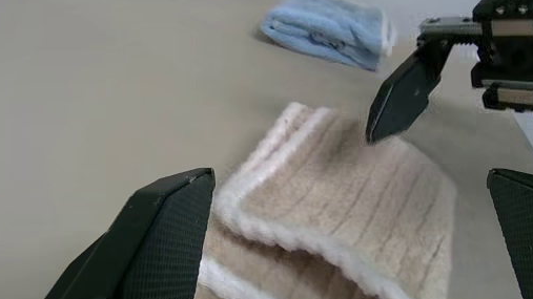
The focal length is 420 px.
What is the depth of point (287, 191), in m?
0.217
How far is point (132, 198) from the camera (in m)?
0.078
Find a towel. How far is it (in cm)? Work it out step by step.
Location: (351, 34)
Endpoints: (269, 12), (393, 44)
Size in the image = √((393 − 269)² + (44 − 12)²) = 128 px
True size ≈ 14.5 cm
Depth = focal length × true size / size in the image = 420 × 14.5 / 128 = 47.6 cm
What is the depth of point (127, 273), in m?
0.061
